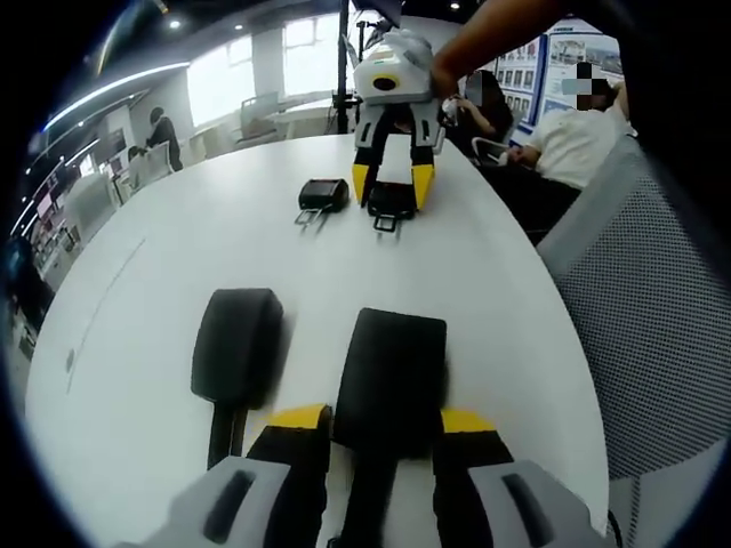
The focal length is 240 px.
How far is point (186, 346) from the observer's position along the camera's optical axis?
0.144 m

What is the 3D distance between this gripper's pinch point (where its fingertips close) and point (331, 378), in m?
0.038

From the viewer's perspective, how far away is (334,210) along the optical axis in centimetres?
25.8

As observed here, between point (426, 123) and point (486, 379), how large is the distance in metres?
0.251

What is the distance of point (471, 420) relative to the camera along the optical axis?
88 millimetres

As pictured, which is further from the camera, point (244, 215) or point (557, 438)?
point (244, 215)

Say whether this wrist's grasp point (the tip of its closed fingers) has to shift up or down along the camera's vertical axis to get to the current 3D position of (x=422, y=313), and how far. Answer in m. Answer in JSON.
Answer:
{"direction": "up", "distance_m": 0.045}

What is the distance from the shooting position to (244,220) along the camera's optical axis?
0.254 m

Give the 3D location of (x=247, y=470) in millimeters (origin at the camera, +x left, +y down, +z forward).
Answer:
(39, 53, 52)

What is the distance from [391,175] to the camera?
1.100ft

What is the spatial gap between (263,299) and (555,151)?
1129 mm

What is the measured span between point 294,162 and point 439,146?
0.297 m

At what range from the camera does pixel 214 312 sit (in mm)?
129

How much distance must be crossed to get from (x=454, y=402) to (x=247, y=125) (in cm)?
336.8

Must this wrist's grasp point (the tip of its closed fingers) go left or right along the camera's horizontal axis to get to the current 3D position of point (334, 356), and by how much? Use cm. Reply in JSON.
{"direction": "left", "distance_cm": 2.9}

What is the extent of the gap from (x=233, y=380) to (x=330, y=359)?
61 mm

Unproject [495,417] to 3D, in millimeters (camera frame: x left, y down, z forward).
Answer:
(-71, 73, 119)

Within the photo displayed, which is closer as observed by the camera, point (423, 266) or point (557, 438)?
point (557, 438)

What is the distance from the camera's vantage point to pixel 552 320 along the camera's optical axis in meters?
0.165

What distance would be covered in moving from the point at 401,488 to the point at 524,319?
149 millimetres

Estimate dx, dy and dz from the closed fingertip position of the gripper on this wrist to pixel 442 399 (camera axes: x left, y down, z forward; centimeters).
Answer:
(-3.6, 0.2, 1.4)

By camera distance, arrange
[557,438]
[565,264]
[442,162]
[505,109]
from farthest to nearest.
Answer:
[505,109]
[442,162]
[565,264]
[557,438]

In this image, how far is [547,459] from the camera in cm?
9.5

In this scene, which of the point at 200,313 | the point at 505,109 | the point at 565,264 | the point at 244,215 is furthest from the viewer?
the point at 505,109

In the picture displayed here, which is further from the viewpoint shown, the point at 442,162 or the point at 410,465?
the point at 442,162

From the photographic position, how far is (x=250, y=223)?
24.9cm

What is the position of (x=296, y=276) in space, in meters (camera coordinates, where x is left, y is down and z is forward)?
(0.065, -0.015, 0.192)
